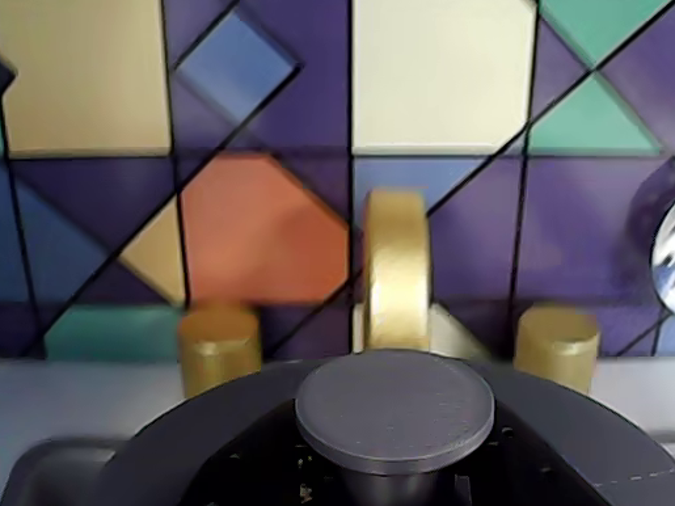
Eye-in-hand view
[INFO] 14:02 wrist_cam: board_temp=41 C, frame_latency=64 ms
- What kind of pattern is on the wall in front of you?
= It has a geometric pattern of colourful squares, triangles and other angular shapes separated by dark lines.
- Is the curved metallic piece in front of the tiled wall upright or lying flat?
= Upright
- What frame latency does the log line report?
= 64 ms
- From where this photo was taken, how far away is the gold faucet at (395, 272)? Use cm. Leave out the unit.
= 23.0
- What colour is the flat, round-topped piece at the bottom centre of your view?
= It is dark grey.
